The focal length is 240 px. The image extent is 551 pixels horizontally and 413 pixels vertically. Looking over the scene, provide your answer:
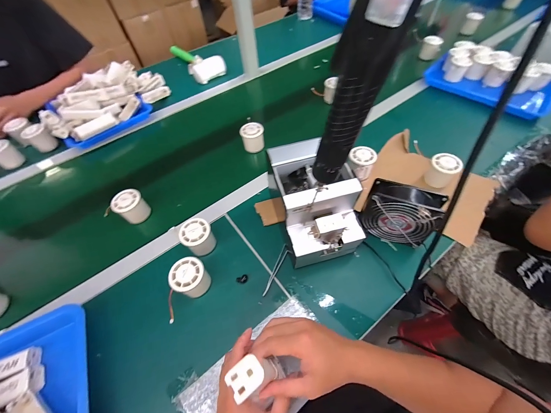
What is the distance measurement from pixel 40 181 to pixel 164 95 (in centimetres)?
46.1

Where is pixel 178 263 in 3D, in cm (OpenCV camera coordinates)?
(-17.0, 10.1, 41.1)

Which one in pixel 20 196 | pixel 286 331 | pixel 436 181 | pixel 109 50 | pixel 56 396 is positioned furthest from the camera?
pixel 109 50

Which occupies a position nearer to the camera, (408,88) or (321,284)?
(321,284)

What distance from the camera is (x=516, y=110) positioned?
70.0cm

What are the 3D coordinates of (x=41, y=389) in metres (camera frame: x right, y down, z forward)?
(-0.362, 0.284, 0.364)

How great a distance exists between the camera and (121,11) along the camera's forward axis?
1.807 m

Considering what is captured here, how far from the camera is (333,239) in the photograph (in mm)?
396

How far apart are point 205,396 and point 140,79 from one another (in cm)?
92.5

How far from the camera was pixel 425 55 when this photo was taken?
33.75 inches

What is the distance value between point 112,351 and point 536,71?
1.298 meters

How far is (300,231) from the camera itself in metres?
0.404

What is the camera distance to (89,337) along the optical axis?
38.1 cm

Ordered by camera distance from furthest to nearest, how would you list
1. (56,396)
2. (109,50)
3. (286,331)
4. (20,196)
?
(109,50), (20,196), (56,396), (286,331)

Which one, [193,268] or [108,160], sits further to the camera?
[108,160]

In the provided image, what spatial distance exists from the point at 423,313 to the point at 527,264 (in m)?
0.544

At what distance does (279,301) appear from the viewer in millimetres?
424

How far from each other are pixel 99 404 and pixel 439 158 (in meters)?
0.744

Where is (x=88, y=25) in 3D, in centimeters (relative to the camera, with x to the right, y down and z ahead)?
(-139.0, -134.5, 175.4)

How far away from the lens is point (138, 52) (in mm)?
2002

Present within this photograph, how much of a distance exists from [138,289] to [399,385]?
452mm

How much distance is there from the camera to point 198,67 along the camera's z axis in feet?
2.765

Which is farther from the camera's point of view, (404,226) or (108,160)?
(108,160)
